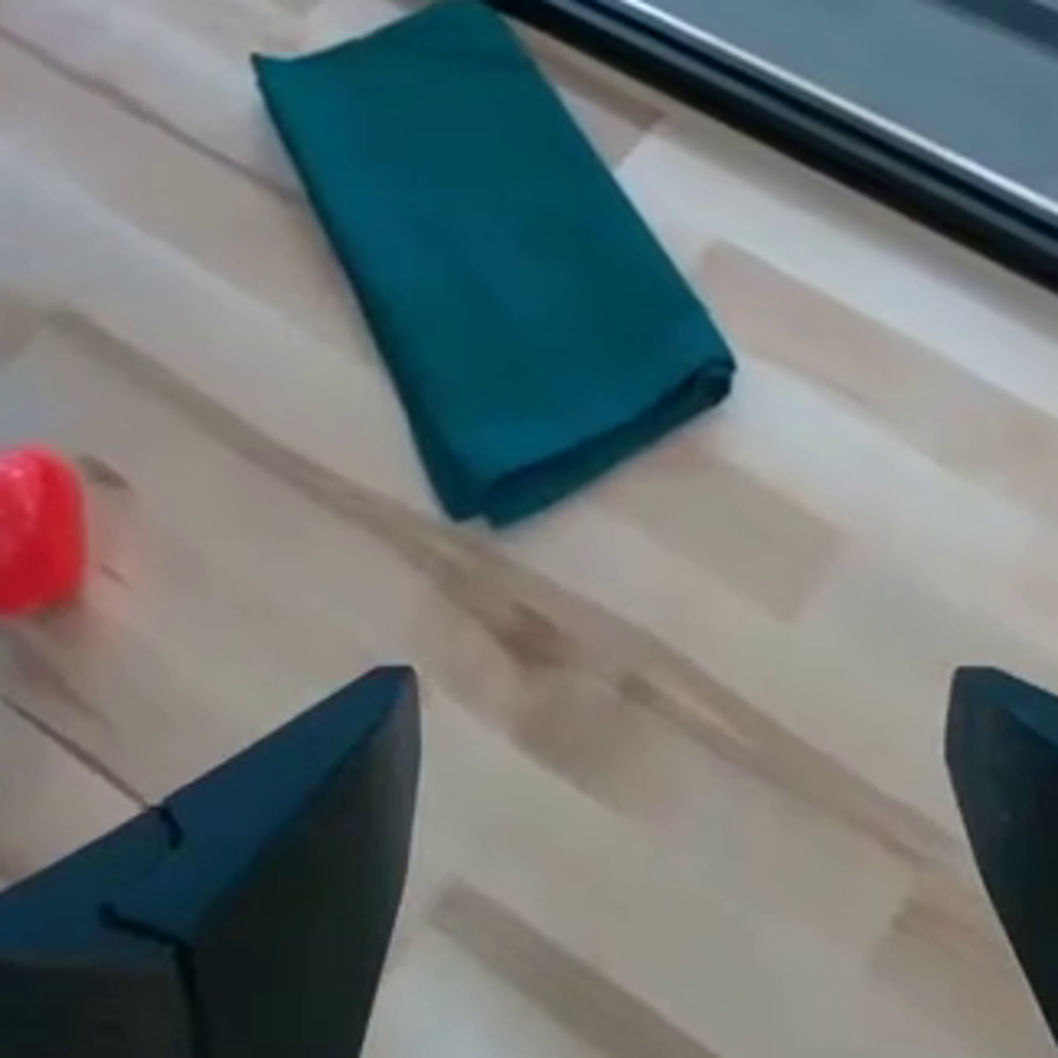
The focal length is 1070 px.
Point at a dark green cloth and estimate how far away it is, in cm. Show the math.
Pixel: (540, 324)
Endpoints: (360, 302), (620, 187)
Apparent span = √((620 - 360)² + (302 - 187)²) = 284 px
Actual span ≈ 11.7 cm
Distance = focal length · actual span / apparent span = 1070 · 11.7 / 284 = 44.1 cm
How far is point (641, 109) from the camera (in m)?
0.469
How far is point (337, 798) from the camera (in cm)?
7.8
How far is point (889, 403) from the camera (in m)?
0.414
